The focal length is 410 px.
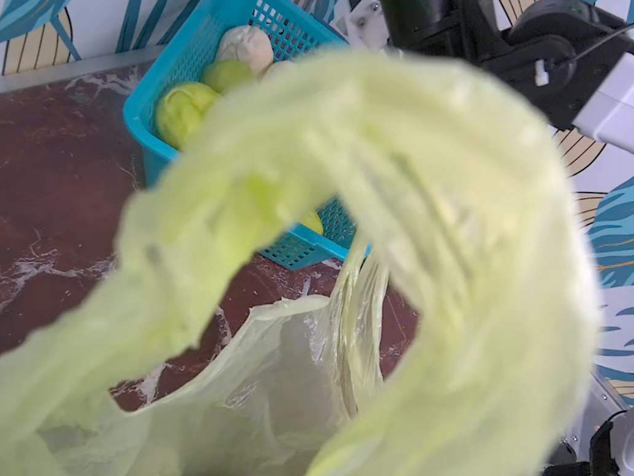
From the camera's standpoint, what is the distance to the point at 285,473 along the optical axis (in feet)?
0.916

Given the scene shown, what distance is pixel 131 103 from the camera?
14.13 inches

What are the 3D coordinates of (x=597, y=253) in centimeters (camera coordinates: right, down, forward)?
(46.2, 2.6, 69.5)

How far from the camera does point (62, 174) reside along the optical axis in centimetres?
40.6

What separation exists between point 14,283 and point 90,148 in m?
0.161

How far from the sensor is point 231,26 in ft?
1.943

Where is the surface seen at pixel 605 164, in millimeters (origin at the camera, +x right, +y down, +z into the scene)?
(432, -102, 639)

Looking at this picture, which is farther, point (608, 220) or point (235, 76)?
point (608, 220)

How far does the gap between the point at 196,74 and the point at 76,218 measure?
0.226 m

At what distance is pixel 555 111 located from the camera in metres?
0.288

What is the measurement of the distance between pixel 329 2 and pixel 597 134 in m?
0.606

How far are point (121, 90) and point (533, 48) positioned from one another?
43.7cm

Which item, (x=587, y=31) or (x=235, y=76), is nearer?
(x=587, y=31)

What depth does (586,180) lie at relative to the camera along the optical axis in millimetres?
660

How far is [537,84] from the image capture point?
0.278 meters

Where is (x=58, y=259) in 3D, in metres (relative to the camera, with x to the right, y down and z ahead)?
(-0.235, 0.019, 0.365)

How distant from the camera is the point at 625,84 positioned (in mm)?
273

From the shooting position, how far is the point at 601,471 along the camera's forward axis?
45.6 centimetres

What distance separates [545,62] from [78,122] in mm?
439

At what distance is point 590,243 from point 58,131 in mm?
778

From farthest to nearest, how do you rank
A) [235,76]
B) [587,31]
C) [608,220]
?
[608,220]
[235,76]
[587,31]

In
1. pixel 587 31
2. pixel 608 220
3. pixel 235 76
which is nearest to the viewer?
pixel 587 31
